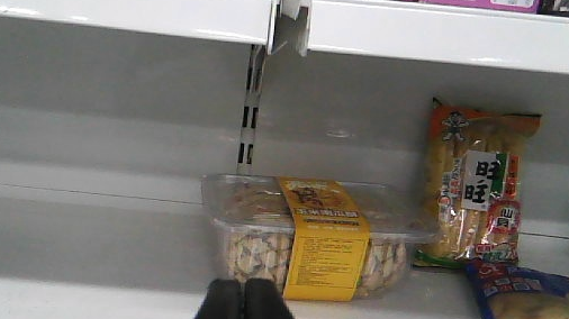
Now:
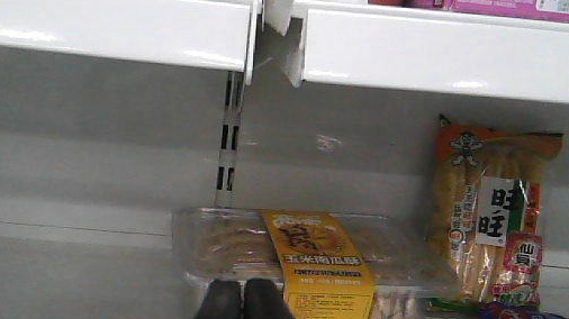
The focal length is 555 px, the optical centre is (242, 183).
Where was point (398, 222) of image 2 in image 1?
[395, 190]
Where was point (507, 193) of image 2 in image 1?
[490, 165]
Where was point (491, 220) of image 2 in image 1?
[476, 188]
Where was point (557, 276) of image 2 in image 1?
[535, 243]
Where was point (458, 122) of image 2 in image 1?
[448, 105]
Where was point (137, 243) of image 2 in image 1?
[169, 208]
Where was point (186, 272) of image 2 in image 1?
[214, 219]
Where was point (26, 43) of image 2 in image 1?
[112, 25]
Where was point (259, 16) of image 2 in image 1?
[277, 6]
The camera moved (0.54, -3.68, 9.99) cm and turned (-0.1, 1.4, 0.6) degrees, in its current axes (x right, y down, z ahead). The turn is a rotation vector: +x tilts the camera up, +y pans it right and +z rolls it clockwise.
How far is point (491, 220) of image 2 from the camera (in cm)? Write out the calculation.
Same point in image 1: (476, 188)
Lens distortion: small
Without the rotation = (476, 188) rotated by (0.1, -1.4, -0.6) degrees = (460, 185)
Disparity in y = 185 − 220 = -35 px
Pixels from centre = 185 − 183 = 2 px
Depth = (focal length × move down − pixels from centre × move ahead) / disparity = (555 × (-3.68) − 2 × 9.99) / (-35) = (-2042.4 − 19.98) / (-35) = -2062.38 / (-35) = 58.9 cm
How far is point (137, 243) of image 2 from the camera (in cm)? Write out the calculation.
Same point in image 1: (169, 208)
Lens distortion: small
Without the rotation = (169, 208) rotated by (0.1, -1.4, -0.6) degrees = (155, 208)
Disparity in y = 208 − 243 = -35 px
Pixels from centre = 208 − 183 = 25 px
Depth = (focal length × move down − pixels from centre × move ahead) / disparity = (555 × (-3.68) − 25 × 9.99) / (-35) = (-2042.4 − 249.75) / (-35) = -2292.15 / (-35) = 65.5 cm
